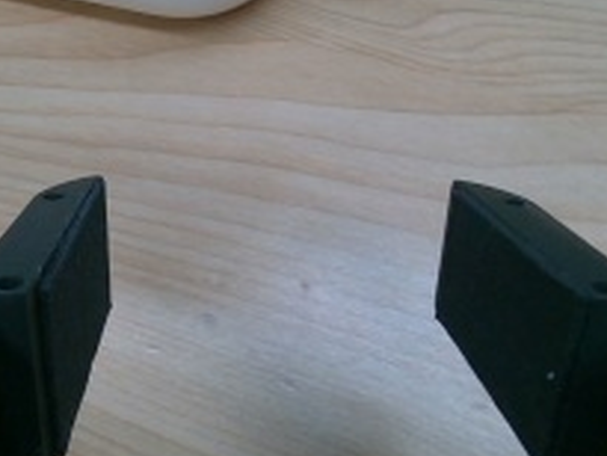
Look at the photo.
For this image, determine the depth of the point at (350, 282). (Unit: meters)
~0.150 meters

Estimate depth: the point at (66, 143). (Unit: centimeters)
~16.5 centimeters

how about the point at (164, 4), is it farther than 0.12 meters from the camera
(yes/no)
yes

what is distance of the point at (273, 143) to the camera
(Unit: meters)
~0.167 meters

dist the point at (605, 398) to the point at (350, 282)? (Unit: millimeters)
~76 millimeters

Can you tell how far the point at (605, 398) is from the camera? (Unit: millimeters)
~78 millimeters

